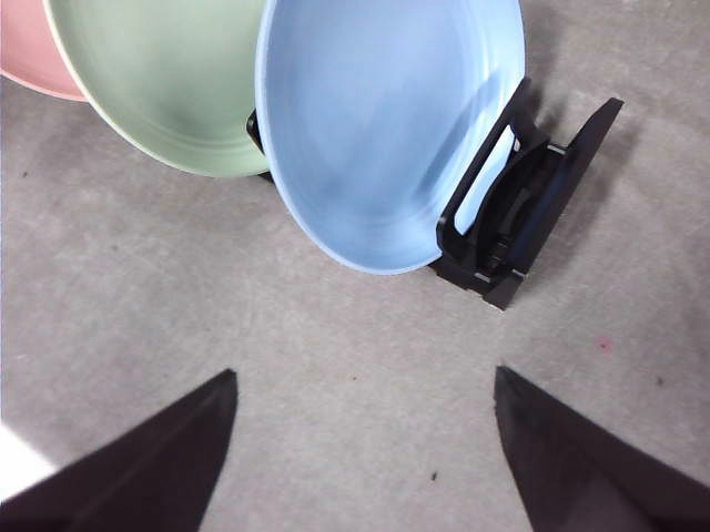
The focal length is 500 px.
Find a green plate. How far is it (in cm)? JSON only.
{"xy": [163, 69], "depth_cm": 31.0}
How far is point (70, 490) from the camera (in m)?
0.07
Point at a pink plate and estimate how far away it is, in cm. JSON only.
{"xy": [33, 63], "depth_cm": 35.3}
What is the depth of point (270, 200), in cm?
37.1
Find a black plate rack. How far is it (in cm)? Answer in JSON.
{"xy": [486, 261], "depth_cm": 31.8}
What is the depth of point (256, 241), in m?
0.36
